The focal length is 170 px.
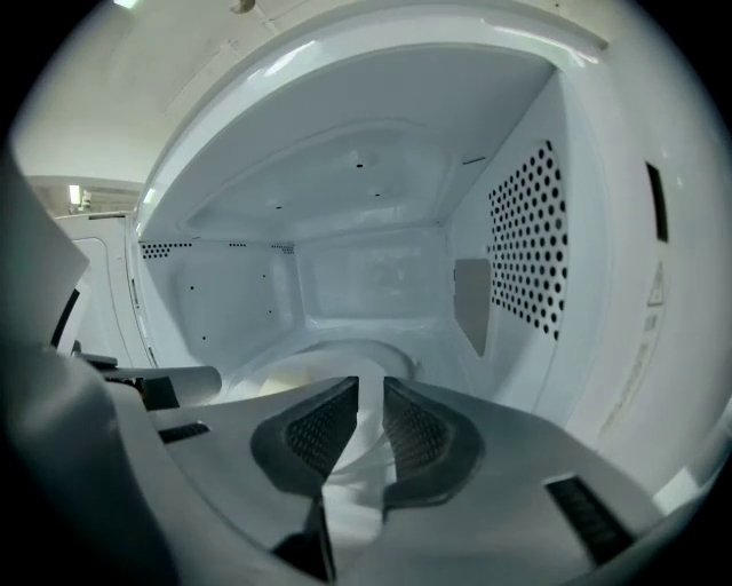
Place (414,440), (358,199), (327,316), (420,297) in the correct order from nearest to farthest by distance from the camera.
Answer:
(414,440), (358,199), (420,297), (327,316)

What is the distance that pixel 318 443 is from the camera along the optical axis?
0.212ft

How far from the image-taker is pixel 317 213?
0.704 ft

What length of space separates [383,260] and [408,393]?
247 millimetres

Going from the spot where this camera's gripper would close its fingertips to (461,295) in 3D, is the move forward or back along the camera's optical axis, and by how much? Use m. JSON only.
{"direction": "forward", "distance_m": 0.073}

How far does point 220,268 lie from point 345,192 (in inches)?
7.75

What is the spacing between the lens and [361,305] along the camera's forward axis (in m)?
0.335

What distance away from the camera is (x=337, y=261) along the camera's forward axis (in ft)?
1.071

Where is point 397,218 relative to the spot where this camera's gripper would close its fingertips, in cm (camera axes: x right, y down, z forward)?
(4.8, -16.1, 13.1)

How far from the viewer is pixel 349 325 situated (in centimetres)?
34.0

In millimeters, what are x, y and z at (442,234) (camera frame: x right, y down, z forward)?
(120, -96, 264)

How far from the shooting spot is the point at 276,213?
191 millimetres

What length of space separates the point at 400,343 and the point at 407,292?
0.314 ft

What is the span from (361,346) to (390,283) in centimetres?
12.2

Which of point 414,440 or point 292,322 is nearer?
point 414,440

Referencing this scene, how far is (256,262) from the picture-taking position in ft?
0.850

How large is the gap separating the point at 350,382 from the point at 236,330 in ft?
0.741

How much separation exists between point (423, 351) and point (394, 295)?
0.394 feet

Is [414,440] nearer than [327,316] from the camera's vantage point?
Yes

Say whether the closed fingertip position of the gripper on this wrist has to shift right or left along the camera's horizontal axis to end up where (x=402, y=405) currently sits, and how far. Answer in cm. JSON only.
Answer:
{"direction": "right", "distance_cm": 2.4}

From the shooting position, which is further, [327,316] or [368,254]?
[327,316]

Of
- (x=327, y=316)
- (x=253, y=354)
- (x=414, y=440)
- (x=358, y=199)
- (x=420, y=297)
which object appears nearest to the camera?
(x=414, y=440)

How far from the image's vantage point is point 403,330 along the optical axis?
0.993ft

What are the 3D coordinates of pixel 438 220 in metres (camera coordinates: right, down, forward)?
(0.101, -0.106, 0.232)

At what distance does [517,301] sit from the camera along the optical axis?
67 millimetres

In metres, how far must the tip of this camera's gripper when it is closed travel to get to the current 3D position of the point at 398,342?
0.164

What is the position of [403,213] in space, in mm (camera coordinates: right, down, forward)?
(47, -108, 222)
